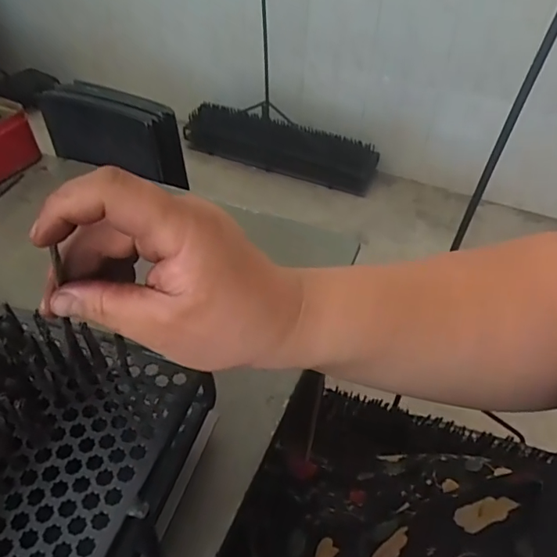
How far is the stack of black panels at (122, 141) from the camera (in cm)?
57.8
